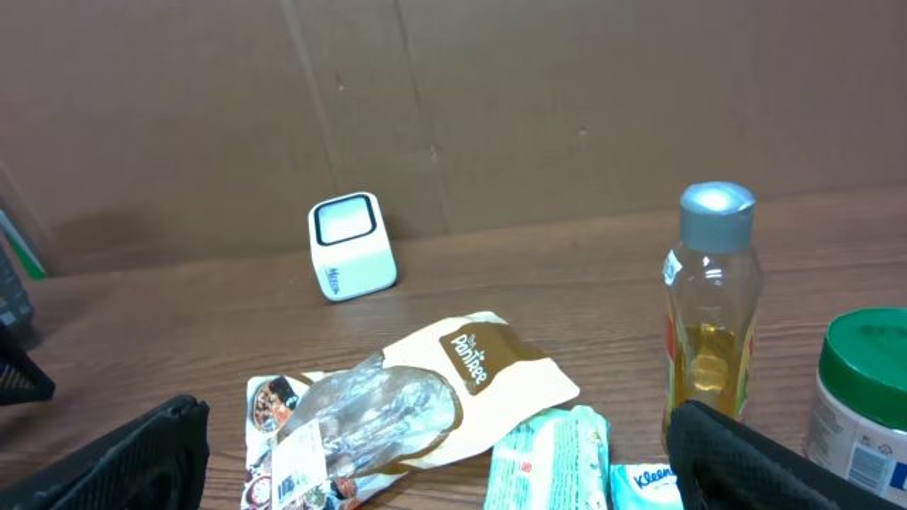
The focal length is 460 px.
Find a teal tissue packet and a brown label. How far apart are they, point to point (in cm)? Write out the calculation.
Teal tissue packet: at (549, 458), depth ≈ 26.3 cm
Brown label: at (483, 347), depth ≈ 34.8 cm
Offset in the image plane ≈ 5.6 cm
Depth offset = 34.8 - 26.3 = 8.5 cm
Straight-line distance = √(offset in the image plane² + depth offset²) = √(5.6² + 8.5²) = 10.2 cm
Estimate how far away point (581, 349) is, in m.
0.382
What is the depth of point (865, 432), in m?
0.211
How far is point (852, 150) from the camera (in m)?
0.510
